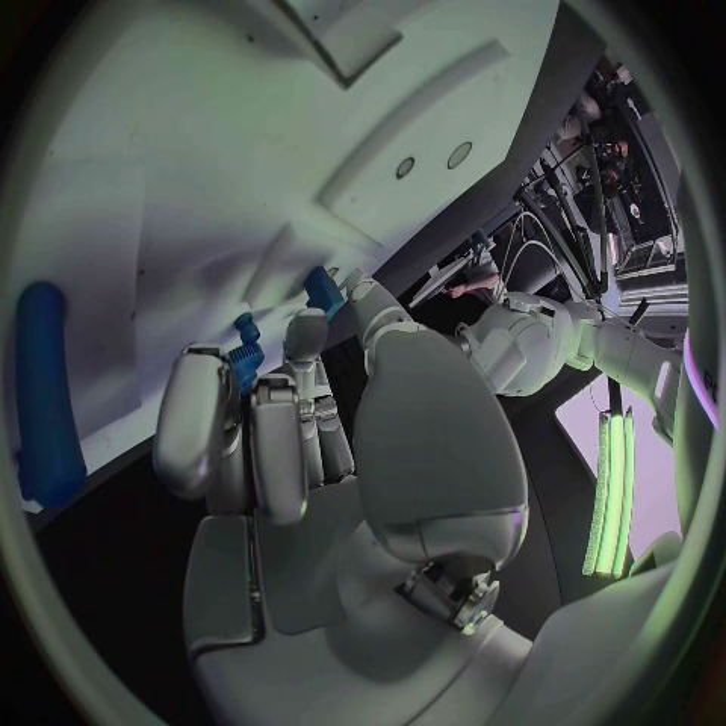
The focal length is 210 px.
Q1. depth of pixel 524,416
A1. 1994 millimetres

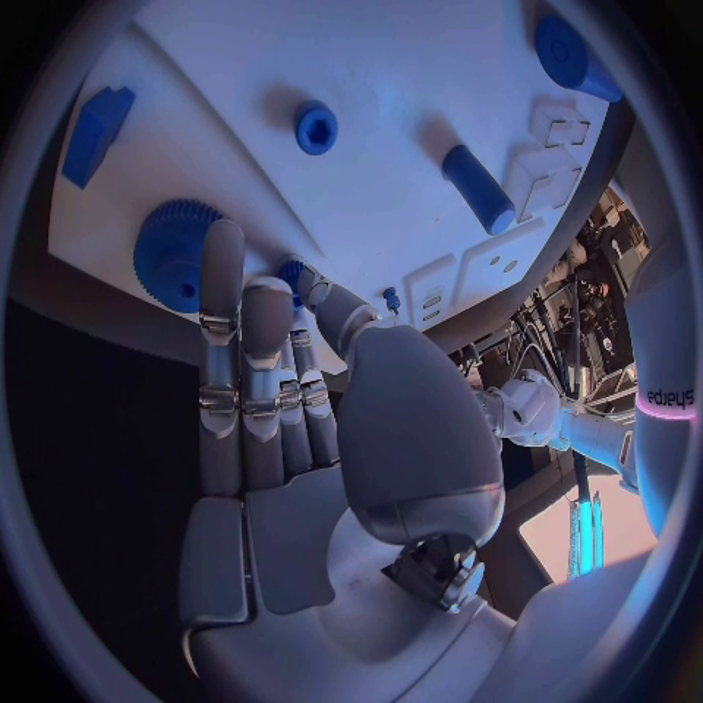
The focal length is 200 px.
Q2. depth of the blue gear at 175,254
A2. 66 millimetres

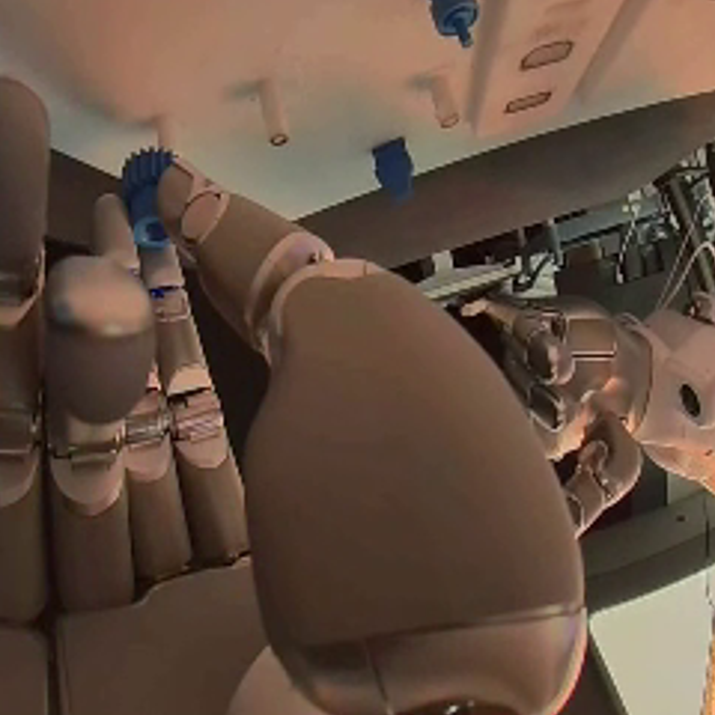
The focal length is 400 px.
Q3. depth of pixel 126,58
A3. 88 millimetres

